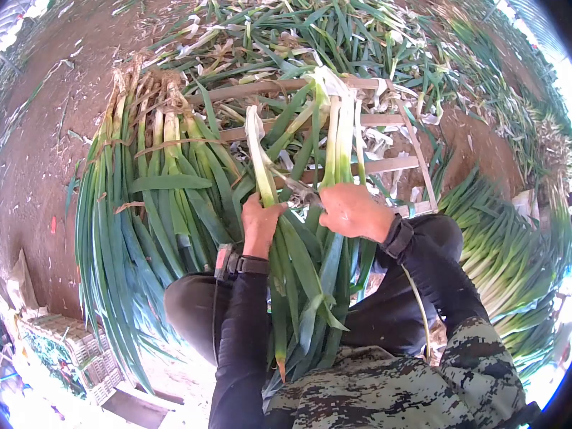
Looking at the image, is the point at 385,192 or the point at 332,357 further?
the point at 385,192

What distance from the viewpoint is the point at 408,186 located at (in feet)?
3.217

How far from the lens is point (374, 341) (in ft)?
1.349

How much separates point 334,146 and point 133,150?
59.8 centimetres

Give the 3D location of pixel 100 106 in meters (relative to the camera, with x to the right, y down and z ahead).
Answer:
(-1.179, -0.695, 0.900)

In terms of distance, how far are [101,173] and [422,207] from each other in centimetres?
98.5

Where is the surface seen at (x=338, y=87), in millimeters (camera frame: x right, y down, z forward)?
(177, -411, 619)

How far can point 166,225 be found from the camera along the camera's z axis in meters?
0.483

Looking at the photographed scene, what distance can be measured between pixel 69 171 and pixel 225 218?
3.823 feet

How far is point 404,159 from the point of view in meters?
0.684

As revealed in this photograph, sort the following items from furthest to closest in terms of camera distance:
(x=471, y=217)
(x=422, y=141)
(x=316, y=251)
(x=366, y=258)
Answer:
1. (x=422, y=141)
2. (x=471, y=217)
3. (x=366, y=258)
4. (x=316, y=251)

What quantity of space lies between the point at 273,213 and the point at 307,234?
0.447ft

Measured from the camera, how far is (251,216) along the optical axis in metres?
0.417

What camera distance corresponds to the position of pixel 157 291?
0.463 metres

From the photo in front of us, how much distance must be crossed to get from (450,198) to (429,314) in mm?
845

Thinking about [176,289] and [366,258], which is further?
[366,258]

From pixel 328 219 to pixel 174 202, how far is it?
38.1 cm

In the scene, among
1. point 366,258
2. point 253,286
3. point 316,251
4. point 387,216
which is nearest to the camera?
point 387,216

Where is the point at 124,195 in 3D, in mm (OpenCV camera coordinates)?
(-410, -45, 449)

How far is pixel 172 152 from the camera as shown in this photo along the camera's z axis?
0.525 m

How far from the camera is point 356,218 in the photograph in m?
0.324

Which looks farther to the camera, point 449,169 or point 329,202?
point 449,169

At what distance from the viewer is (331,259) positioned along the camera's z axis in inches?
16.90
